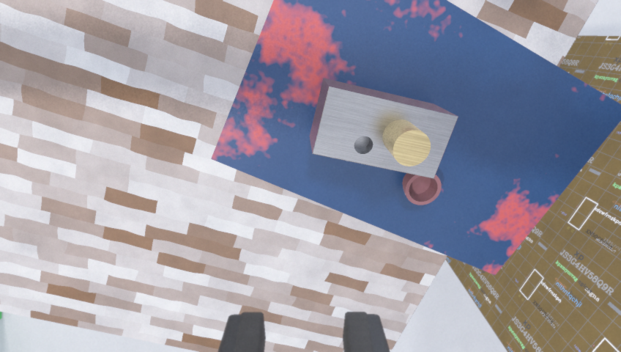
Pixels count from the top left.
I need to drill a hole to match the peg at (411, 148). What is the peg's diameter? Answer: 0.03 m.
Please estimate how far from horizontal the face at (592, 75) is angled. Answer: 90 degrees.
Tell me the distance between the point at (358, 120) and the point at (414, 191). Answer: 0.13 m.
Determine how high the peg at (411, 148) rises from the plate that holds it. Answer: 0.03 m.
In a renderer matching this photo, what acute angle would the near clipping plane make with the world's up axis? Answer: 67 degrees.
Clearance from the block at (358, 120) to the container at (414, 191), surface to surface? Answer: 0.01 m.
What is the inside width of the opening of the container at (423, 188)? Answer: 0.03 m.
